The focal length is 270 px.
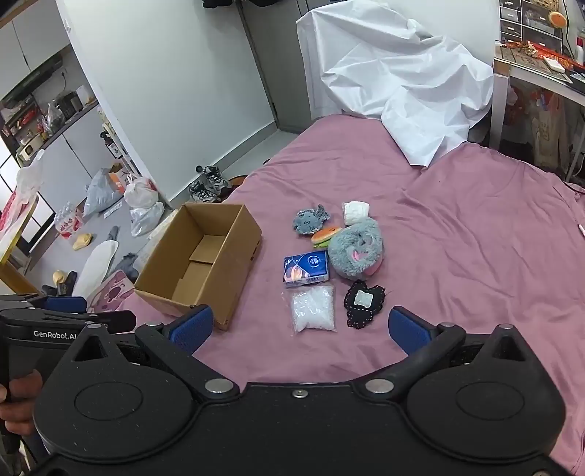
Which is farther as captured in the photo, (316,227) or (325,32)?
(325,32)

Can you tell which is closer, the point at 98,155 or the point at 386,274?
the point at 386,274

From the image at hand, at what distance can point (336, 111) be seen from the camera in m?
0.851

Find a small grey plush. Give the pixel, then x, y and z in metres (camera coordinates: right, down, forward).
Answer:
(311, 220), at (0.021, -0.038, 0.493)

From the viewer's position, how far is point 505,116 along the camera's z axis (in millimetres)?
558

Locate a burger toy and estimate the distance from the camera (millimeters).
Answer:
(325, 236), 429 millimeters

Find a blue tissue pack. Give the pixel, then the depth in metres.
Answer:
(306, 270), 0.419 metres

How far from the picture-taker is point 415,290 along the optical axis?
358 mm

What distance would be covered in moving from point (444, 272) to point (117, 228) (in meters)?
1.847

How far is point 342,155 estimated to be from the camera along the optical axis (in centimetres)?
62.2

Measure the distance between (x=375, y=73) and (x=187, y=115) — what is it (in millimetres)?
1044

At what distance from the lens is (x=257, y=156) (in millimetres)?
1626

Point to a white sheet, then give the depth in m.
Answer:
(406, 81), 0.683 m

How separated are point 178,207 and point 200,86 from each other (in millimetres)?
709

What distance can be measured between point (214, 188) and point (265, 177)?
856mm

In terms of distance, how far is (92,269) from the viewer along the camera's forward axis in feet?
4.321

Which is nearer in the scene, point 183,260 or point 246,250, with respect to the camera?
point 246,250

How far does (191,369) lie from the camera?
60 millimetres

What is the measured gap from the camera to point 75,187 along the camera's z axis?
5.858 feet

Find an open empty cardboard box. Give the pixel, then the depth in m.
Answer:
(199, 264), 0.516 m

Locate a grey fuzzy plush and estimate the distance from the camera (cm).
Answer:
(357, 249), 38.3 cm

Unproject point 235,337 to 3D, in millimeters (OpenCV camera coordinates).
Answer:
(-99, 149, 400)

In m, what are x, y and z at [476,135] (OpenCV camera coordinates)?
(0.487, -0.292, 0.596)
